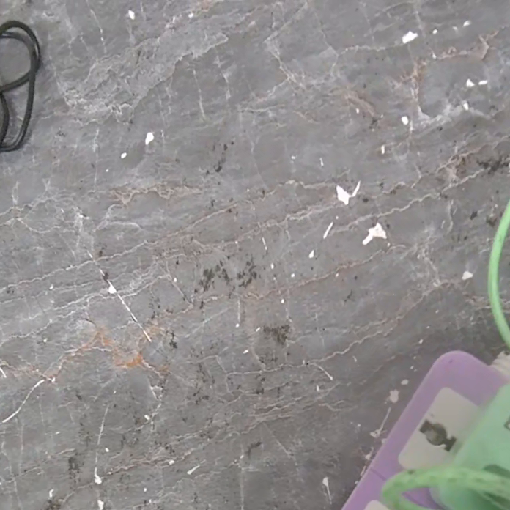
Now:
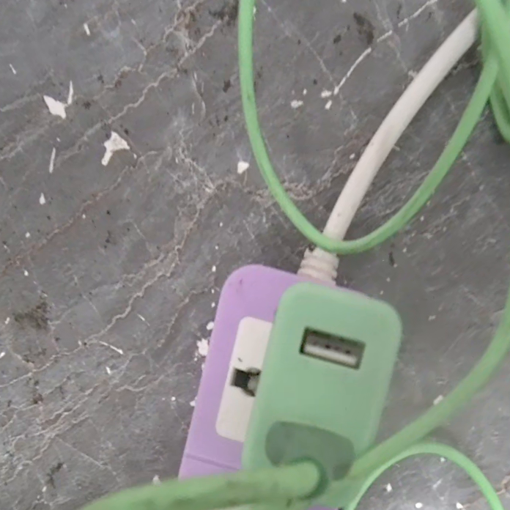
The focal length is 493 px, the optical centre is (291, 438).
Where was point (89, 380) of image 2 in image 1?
[301, 390]
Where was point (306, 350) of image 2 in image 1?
[509, 426]
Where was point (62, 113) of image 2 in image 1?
[346, 200]
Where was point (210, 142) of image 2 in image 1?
[448, 251]
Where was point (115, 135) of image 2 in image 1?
[379, 226]
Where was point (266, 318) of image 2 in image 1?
[464, 393]
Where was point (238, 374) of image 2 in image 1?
[425, 425]
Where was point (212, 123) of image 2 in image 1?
[454, 238]
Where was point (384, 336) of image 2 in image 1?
out of view
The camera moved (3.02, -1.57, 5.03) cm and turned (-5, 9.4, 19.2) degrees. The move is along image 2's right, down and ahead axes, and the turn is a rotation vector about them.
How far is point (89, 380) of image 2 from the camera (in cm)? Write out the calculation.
In image 1: (301, 390)
Lens distortion: small
With the camera's turn undone = (301, 390) rotated by (5, -9.4, -19.2) degrees = (197, 359)
Disparity in x = 197 - 89 = 108 px
Pixels from centre = 197 - 291 = -94 px
Depth = (focal length * move right - pixels from centre * move ahead) / disparity = (493 * 3.02 - (-94) * 5.03) / 108 = (1488.86 - (-472.82)) / 108 = 1961.68 / 108 = 18.2 cm
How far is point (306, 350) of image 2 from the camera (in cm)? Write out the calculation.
In image 1: (509, 426)
Lens distortion: small, but non-square pixels can throw off triangulation
Depth by eye: about 9.9 cm
